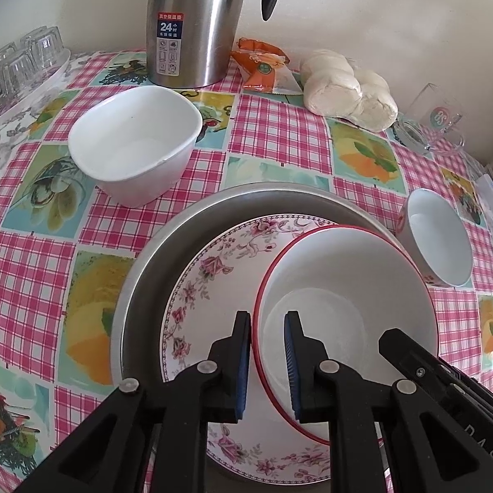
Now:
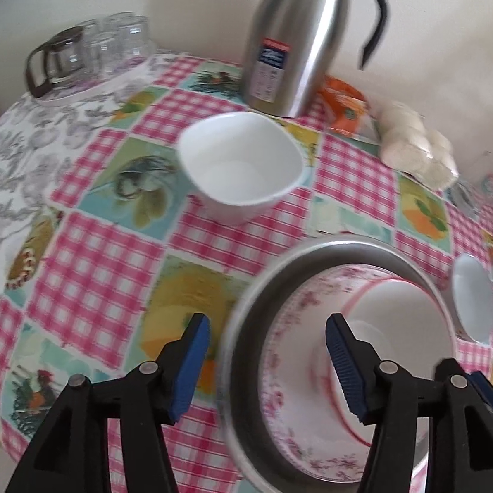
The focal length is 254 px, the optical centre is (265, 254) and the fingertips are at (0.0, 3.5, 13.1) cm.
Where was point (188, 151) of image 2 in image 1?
[79, 141]
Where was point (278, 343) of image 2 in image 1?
[179, 324]
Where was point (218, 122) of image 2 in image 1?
[112, 105]
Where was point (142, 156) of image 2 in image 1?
[54, 160]
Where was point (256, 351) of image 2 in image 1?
[156, 337]
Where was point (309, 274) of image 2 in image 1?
[212, 236]
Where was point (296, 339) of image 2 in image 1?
[205, 319]
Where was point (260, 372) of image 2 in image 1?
[160, 361]
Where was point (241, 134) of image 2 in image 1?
[138, 111]
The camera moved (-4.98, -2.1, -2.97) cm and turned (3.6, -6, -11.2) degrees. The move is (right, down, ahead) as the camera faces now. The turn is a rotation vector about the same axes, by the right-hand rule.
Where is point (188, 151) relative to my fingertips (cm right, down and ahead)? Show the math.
Match in image 1: (79, 141)
Lens distortion: too large to triangulate
Depth by eye: about 21.1 cm
Right of the camera: about -7.1 cm
Down from the camera: about -9.3 cm
From the fingertips = (right, down, depth) - fingertips = (-7.1, -9.3, 21.1) - (0.0, 3.5, 13.1) = (-7.1, -12.8, 8.0) cm
If I closed now, would that point be between the fingertips? no
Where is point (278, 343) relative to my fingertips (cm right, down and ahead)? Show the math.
Match in image 1: (179, 324)
Lens distortion: small
Without the rotation = (179, 324) rotated by (-3.6, 6, 11.2) degrees = (193, 323)
Parallax in x = 193 - 278 = -85 px
Pixels from centre = 193 - 265 = -72 px
Depth = (focal length * move right - pixels from centre * move ahead) / parallax = (254 * (-4.98) - (-72) * (-2.97)) / (-85) = (-1264.92 - 213.84) / (-85) = -1478.76 / (-85) = 17.4 cm
Right of the camera: about 0.9 cm
Down from the camera: about 6.3 cm
From the fingertips = (right, down, depth) - fingertips = (0.9, 6.3, 17.4) - (0.0, 3.5, 13.1) = (0.9, 2.8, 4.3) cm
If I closed now, would that point be between the fingertips? no
